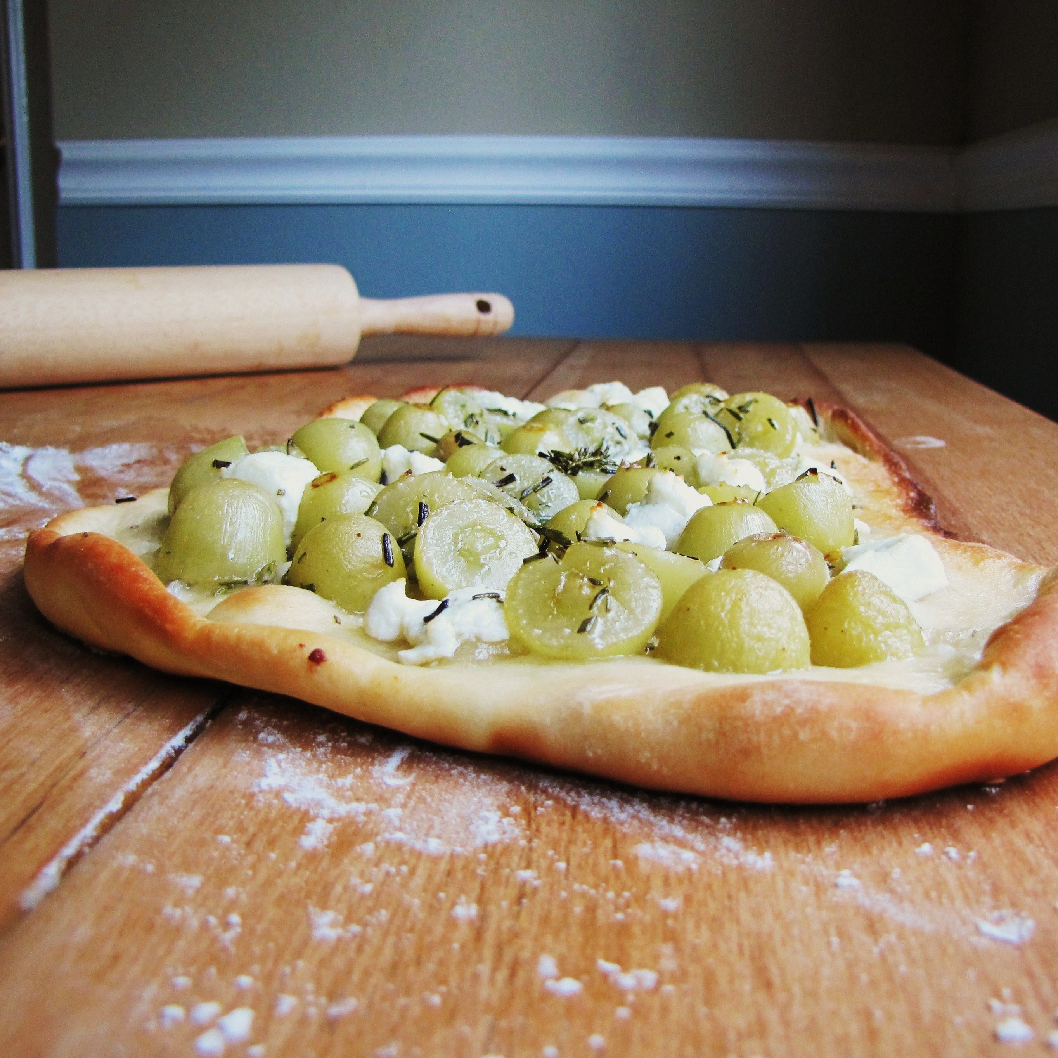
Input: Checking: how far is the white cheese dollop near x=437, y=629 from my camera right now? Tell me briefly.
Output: 23.5 cm or so.
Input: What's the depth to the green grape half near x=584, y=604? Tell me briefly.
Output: Depth: 23.4 cm.
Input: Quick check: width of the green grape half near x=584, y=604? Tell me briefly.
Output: Looks like 2.2 cm.
